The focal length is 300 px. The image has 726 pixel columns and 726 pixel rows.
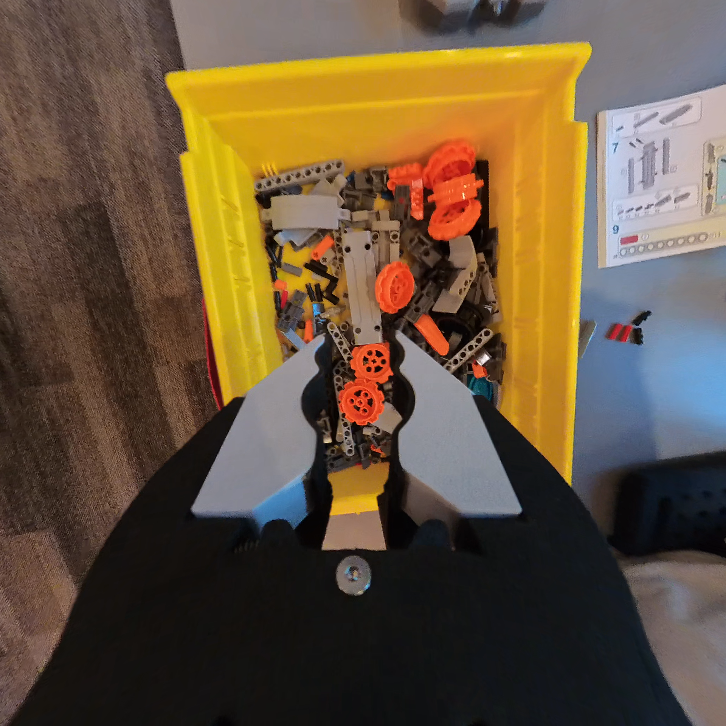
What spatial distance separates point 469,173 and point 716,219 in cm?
22.7

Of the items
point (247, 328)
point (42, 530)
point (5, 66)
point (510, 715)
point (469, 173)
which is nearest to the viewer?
point (510, 715)

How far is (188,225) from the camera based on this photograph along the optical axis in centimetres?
89.8

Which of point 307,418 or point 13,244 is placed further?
point 13,244

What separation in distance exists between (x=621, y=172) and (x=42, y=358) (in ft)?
4.643

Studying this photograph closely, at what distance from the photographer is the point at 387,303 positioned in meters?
0.237

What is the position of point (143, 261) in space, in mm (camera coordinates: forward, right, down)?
(910, -657, -302)

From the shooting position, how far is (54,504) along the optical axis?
1.049 m

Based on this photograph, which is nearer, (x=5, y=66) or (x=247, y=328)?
(x=247, y=328)

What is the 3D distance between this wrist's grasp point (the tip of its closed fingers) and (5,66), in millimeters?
1381

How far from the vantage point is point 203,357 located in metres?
0.971

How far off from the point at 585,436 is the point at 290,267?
1.086 ft

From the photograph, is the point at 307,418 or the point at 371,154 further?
the point at 371,154

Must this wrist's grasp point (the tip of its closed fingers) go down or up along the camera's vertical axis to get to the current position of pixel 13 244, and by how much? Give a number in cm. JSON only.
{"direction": "up", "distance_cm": 33.0}

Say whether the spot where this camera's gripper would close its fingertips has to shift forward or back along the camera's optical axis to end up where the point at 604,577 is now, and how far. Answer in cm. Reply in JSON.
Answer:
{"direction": "back", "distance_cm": 10.0}

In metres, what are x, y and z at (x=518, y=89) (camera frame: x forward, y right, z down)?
(0.175, 0.089, -0.157)

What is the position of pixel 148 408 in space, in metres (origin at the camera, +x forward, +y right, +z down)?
(0.996, -0.703, 0.150)

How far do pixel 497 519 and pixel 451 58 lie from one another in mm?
204

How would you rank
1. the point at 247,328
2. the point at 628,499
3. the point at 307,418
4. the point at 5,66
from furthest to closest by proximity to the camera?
the point at 5,66
the point at 628,499
the point at 247,328
the point at 307,418

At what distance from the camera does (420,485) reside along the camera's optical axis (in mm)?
68

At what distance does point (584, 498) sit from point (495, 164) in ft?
1.109

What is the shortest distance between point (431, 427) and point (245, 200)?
21.5 cm

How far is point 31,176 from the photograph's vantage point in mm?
856

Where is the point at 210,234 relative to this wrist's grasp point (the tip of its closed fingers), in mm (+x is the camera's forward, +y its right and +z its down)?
(19, -85, -58)

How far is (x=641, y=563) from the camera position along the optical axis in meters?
0.322

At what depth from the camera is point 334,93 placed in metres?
0.165

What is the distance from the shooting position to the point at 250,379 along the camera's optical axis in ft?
0.688
